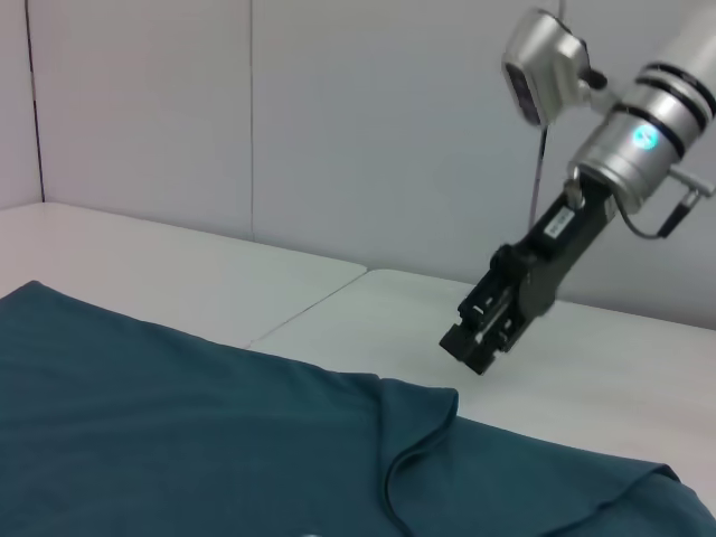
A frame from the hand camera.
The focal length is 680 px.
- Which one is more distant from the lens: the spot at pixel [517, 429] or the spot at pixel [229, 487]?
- From the camera's viewpoint, the farther of the spot at pixel [517, 429] and the spot at pixel [229, 487] is the spot at pixel [517, 429].
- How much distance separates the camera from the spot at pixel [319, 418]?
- The camera sees the spot at pixel [319, 418] at a depth of 51.2 centimeters.
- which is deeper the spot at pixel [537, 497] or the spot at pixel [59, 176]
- Comparing the spot at pixel [537, 497] with the spot at pixel [59, 176], the object at greater depth is the spot at pixel [59, 176].
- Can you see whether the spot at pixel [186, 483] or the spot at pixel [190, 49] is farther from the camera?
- Between the spot at pixel [186, 483] and the spot at pixel [190, 49], the greater distance from the camera belongs to the spot at pixel [190, 49].
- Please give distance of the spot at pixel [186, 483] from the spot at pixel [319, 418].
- Between the spot at pixel [186, 483] and the spot at pixel [319, 418], the distance is 11.6 centimeters.
